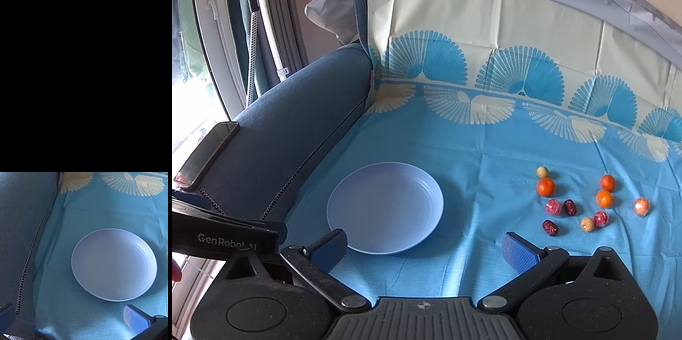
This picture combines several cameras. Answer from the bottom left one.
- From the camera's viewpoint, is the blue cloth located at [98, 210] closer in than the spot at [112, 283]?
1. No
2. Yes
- 1
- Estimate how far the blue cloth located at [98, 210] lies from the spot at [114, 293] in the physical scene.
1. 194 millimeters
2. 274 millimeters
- 2
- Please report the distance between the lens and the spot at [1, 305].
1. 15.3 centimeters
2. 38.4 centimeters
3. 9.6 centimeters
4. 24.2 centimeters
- 4
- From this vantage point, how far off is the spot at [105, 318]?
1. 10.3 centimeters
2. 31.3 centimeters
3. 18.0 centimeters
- 2
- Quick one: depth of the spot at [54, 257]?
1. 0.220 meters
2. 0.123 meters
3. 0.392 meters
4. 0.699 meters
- 3
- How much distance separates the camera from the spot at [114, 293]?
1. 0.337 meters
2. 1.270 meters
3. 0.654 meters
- 1
